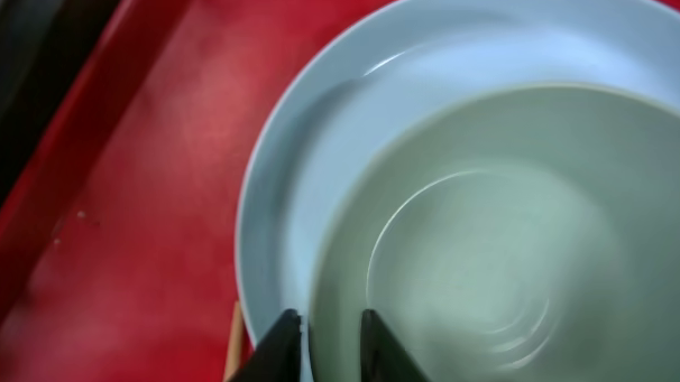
Please tell me the depth of the point at column 138, row 296 as seen from the camera. Use inches.
Answer: 6 inches or so.
What's the range from the camera to the point at column 479, row 338 in inches?
Answer: The depth is 5 inches.
The point at column 349, row 333 — depth in inches?
Answer: I'd estimate 5 inches.
I'm wondering how far the point at column 195, row 275 is from the point at column 479, row 338. Use inches.
Answer: About 4 inches.
I need to know if the point at column 195, row 275 is closer than 4 inches to the camera. Yes or no?
Answer: No
